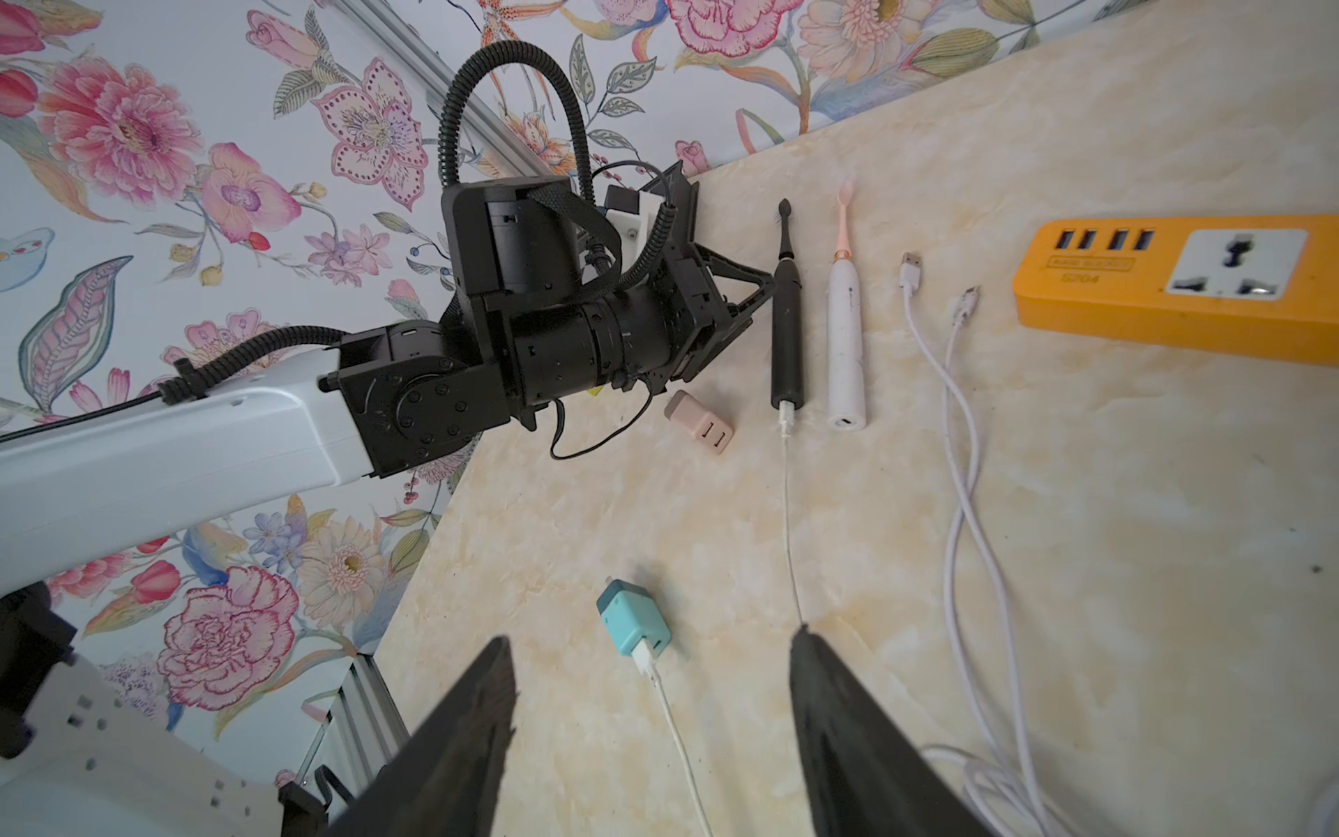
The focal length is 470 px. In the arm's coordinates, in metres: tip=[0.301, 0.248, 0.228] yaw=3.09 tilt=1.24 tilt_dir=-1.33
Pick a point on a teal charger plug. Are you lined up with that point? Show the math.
Teal charger plug: pixel (625, 605)
Going straight down, the gripper lands at: (943, 748)
Error right in the picture ≈ -0.171 m
Error up in the picture ≈ 0.082 m
Picture right, in the arm's axes = (cos(yaw), sin(yaw)) = (cos(3.09), sin(3.09)) = (-0.999, 0.052)
Picture up, in the arm's axes = (-sin(yaw), cos(yaw)) = (-0.052, -0.999)
Move = error right × picture right + error up × picture up = -0.171 × (-0.999, 0.052) + 0.082 × (-0.052, -0.999) = (0.167, -0.091) m
New position = tip + move = (0.301, 0.248) + (0.167, -0.091) = (0.468, 0.157) m
Distance to move = √(0.167² + (-0.091)²) = 0.190 m
Lined up (within 0.02 m)? 0.190 ≥ 0.02, so no
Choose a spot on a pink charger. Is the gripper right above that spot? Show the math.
Pink charger: pixel (685, 411)
Going straight down, the gripper lands at: (943, 748)
Error right in the picture ≈ -0.109 m
Error up in the picture ≈ 0.214 m
Picture right, in the arm's axes = (cos(yaw), sin(yaw)) = (cos(3.09), sin(3.09)) = (-0.999, 0.052)
Picture up, in the arm's axes = (-sin(yaw), cos(yaw)) = (-0.052, -0.999)
Move = error right × picture right + error up × picture up = -0.109 × (-0.999, 0.052) + 0.214 × (-0.052, -0.999) = (0.098, -0.219) m
New position = tip + move = (0.301, 0.248) + (0.098, -0.219) = (0.399, 0.029) m
Distance to move = √(0.098² + (-0.219)²) = 0.240 m
Lined up (within 0.02 m)? 0.240 ≥ 0.02, so no
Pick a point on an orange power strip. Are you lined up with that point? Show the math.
Orange power strip: pixel (1151, 280)
Going straight down, the gripper lands at: (943, 748)
Error right in the picture ≈ 0.160 m
Error up in the picture ≈ 0.166 m
Picture right, in the arm's axes = (cos(yaw), sin(yaw)) = (cos(3.09), sin(3.09)) = (-0.999, 0.052)
Picture up, in the arm's axes = (-sin(yaw), cos(yaw)) = (-0.052, -0.999)
Move = error right × picture right + error up × picture up = 0.160 × (-0.999, 0.052) + 0.166 × (-0.052, -0.999) = (-0.168, -0.158) m
New position = tip + move = (0.301, 0.248) + (-0.168, -0.158) = (0.133, 0.090) m
Distance to move = √((-0.168)² + (-0.158)²) = 0.231 m
Lined up (within 0.02 m)? 0.231 ≥ 0.02, so no
